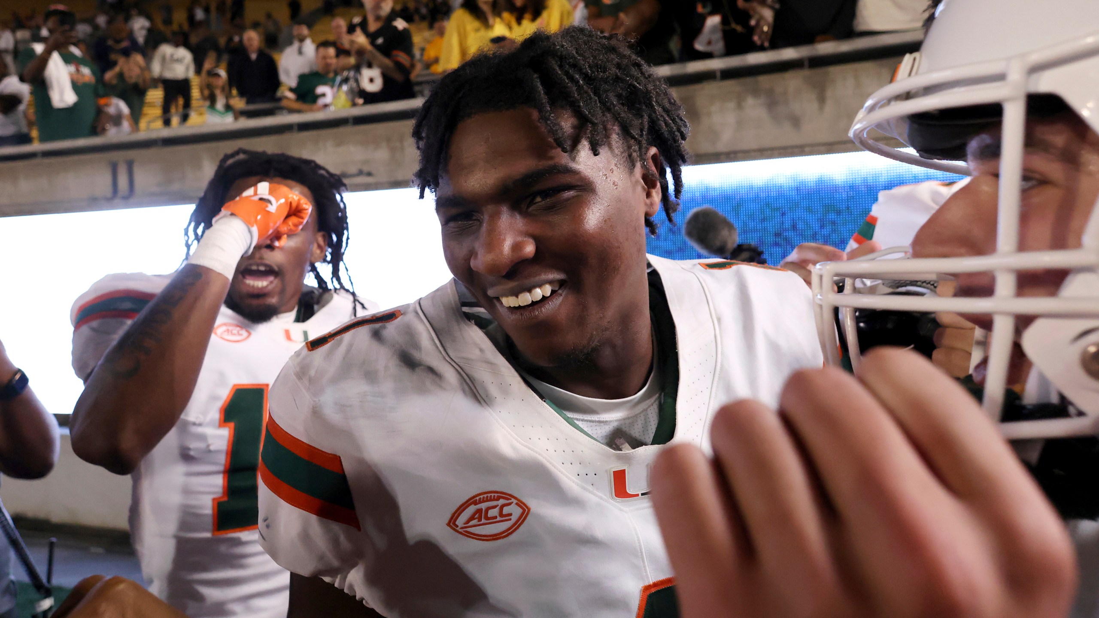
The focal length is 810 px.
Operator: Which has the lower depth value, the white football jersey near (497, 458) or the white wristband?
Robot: white football jersey
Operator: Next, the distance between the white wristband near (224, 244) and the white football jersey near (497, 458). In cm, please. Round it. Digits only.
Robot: 56
